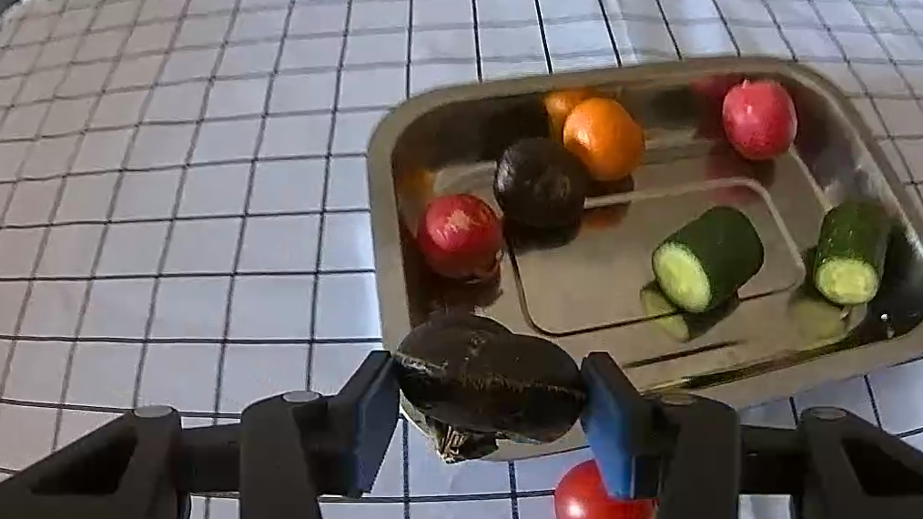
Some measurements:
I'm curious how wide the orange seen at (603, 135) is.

1.6 inches

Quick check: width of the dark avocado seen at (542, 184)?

1.7 inches

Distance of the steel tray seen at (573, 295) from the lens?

11.9 inches

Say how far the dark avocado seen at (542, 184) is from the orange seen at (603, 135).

1.5 inches

